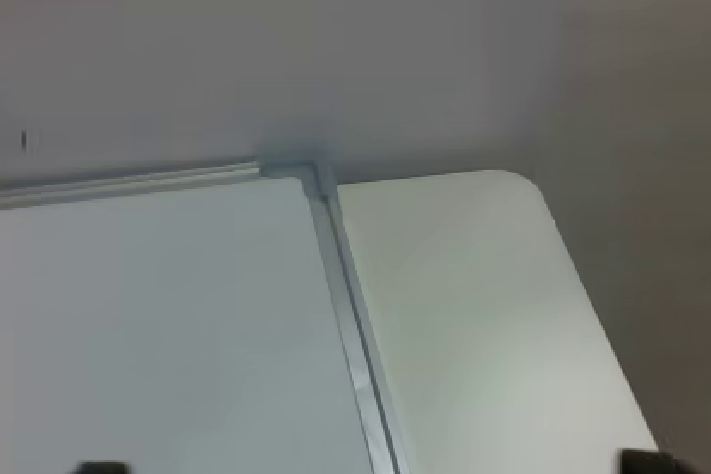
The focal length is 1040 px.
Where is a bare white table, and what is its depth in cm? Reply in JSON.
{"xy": [481, 328], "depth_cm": 60.6}
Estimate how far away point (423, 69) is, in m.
0.646
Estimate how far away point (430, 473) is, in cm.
53.2
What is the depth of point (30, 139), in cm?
64.0
